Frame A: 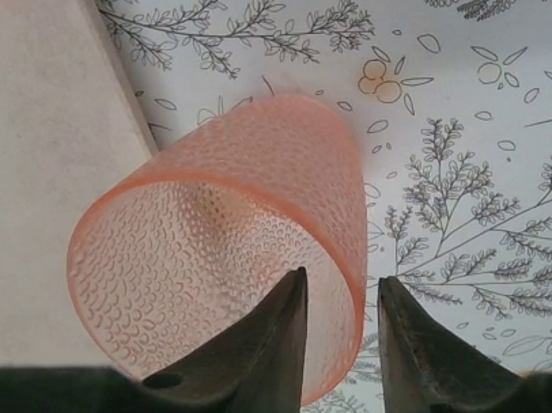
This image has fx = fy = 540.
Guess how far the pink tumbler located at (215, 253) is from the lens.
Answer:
20.1 cm
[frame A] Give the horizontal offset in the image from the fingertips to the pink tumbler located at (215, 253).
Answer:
4.8 cm left
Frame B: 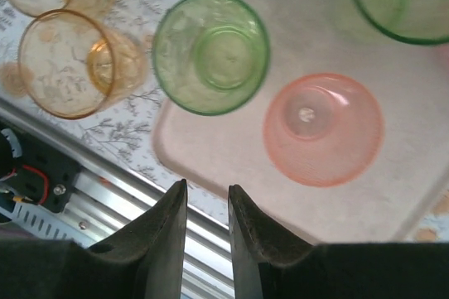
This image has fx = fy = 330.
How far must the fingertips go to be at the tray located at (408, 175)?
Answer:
24.3 cm
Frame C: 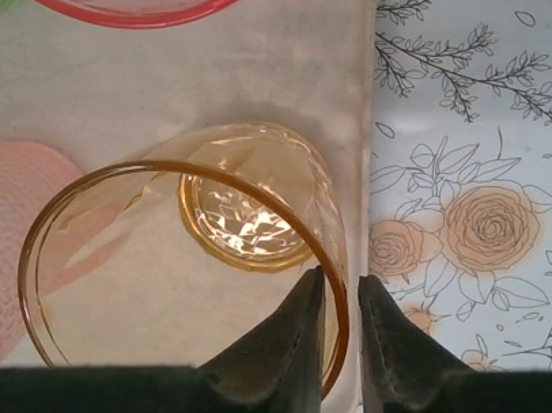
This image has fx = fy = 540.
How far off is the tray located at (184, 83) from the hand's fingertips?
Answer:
10.5 cm
